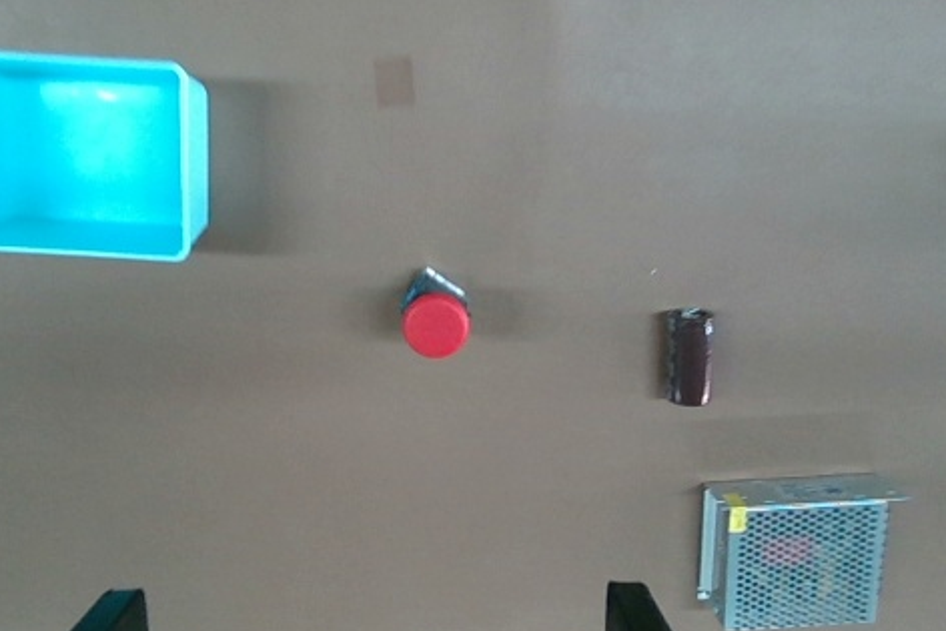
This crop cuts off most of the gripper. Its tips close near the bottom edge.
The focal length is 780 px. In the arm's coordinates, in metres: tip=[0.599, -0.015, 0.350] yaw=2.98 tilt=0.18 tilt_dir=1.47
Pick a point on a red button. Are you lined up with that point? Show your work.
Red button: at (435, 321)
Spot straight below the gripper: (409, 261)
Error right in the image ≈ 0.017 m
Error up in the image ≈ -0.021 m
Image right, in the arm's axes = (cos(yaw), sin(yaw)) = (cos(2.98), sin(2.98)) = (-0.987, 0.161)
Image up, in the arm's axes = (-sin(yaw), cos(yaw)) = (-0.161, -0.987)
Move = error right * image right + error up * image up = 0.017 * (-0.987, 0.161) + (-0.021) * (-0.161, -0.987) = (-0.013, 0.023) m
Goal = tip + move = (0.599, -0.015) + (-0.013, 0.023) = (0.586, 0.008) m
Distance to move = sqrt((-0.013)^2 + 0.023^2) = 0.026 m
Lined up (within 0.02 m)? 0.026 >= 0.02, so no
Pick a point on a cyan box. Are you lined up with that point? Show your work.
Cyan box: at (67, 241)
Spot straight below the gripper: (409, 261)
Error right in the image ≈ -0.203 m
Error up in the image ≈ 0.026 m
Image right, in the arm's axes = (cos(yaw), sin(yaw)) = (cos(2.98), sin(2.98)) = (-0.987, 0.161)
Image up, in the arm's axes = (-sin(yaw), cos(yaw)) = (-0.161, -0.987)
Move = error right * image right + error up * image up = -0.203 * (-0.987, 0.161) + 0.026 * (-0.161, -0.987) = (0.196, -0.058) m
Goal = tip + move = (0.599, -0.015) + (0.196, -0.058) = (0.795, -0.073) m
Distance to move = sqrt(0.196^2 + (-0.058)^2) = 0.204 m
Lined up (within 0.02 m)? 0.204 >= 0.02, so no
